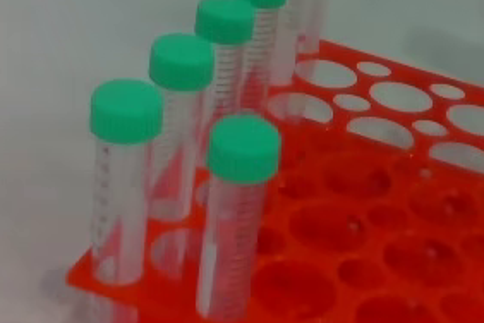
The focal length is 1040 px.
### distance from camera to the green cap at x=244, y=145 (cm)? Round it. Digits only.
30

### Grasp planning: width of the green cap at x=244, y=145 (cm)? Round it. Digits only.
2

